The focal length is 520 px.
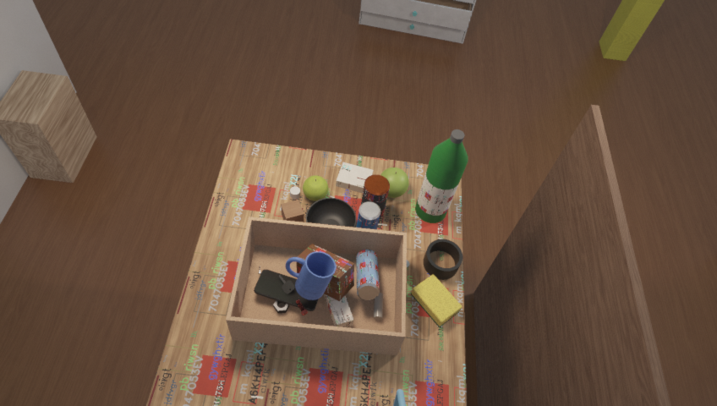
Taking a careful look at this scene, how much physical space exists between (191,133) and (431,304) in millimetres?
1763

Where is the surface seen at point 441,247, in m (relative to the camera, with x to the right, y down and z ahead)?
(0.217, 0.116, 1.365)

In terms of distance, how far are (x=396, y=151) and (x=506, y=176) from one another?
0.559m

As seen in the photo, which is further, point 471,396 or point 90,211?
point 90,211

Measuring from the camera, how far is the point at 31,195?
2.305 m

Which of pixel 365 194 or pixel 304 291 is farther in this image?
pixel 365 194

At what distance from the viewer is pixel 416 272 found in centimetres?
133.8

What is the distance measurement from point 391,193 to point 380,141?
127.6cm

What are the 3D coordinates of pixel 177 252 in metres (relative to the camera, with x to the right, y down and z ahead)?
(-0.764, 0.208, 2.210)

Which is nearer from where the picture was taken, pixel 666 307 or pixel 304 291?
pixel 304 291

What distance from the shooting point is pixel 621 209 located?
1133 mm

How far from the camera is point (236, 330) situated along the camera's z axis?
114.6 centimetres

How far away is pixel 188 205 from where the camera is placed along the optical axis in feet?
7.695

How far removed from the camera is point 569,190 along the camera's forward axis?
1.380 meters

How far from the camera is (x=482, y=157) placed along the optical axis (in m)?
2.660

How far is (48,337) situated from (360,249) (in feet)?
4.537

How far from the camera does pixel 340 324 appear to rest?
47.39 inches
